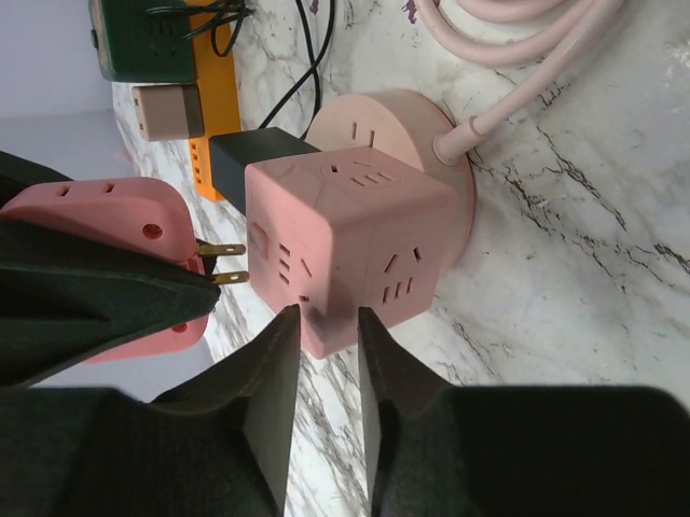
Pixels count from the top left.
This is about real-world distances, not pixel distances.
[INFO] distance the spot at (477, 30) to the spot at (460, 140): 0.044 metres
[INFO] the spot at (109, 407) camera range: 0.037 metres
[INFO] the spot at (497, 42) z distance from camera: 0.160 metres
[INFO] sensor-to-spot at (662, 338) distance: 0.141 metres
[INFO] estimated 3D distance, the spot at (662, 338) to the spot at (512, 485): 0.147 metres
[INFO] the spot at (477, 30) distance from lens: 0.165 metres
